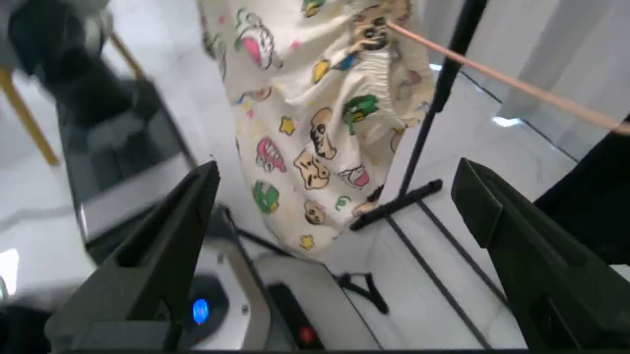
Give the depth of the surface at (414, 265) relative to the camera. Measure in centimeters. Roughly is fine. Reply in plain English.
The range from the camera to the surface at (414, 265) is 105 centimeters.
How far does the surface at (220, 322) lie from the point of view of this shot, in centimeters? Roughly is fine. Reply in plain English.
The surface at (220, 322) appears at a camera distance of 31 centimeters.
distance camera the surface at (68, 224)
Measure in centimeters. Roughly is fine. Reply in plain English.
From where the picture was taken, the surface at (68, 224) is about 114 centimeters away.
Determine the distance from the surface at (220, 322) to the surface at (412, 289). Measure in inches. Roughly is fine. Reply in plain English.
A string stretched from the surface at (220, 322) to the surface at (412, 289) would measure 32 inches.
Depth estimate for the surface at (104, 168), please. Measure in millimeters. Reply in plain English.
The camera sees the surface at (104, 168) at a depth of 409 millimeters.
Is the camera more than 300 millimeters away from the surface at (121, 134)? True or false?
True
